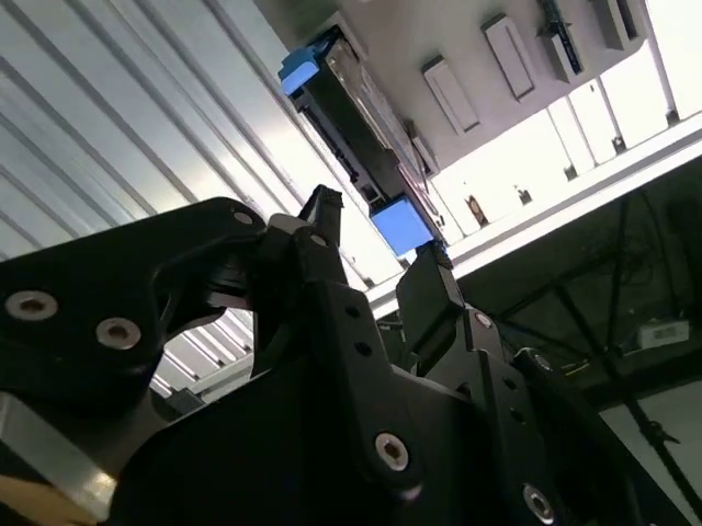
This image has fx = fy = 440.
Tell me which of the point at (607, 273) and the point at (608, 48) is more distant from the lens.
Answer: the point at (607, 273)
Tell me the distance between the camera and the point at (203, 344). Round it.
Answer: 0.47 meters
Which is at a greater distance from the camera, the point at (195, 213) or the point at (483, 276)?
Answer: the point at (483, 276)
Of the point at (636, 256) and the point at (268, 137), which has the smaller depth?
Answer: the point at (268, 137)
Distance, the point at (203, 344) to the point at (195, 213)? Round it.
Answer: 0.40 meters
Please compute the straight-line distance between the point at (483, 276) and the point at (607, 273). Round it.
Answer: 0.38 meters
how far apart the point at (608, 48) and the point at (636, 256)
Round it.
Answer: 1.25 meters
